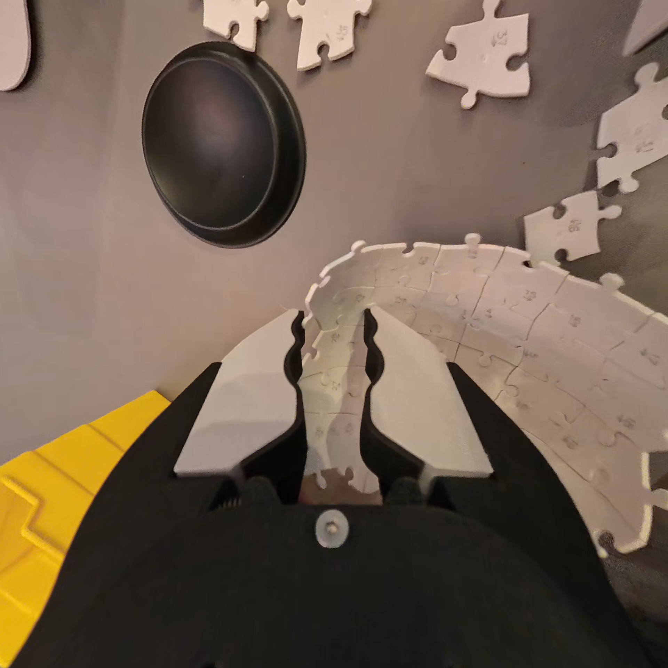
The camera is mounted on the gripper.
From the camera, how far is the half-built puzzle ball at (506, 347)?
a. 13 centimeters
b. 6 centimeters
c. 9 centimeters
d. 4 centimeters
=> a
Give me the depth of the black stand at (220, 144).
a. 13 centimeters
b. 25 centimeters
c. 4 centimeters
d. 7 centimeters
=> a
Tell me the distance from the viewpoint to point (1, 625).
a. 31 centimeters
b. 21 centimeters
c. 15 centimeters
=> b
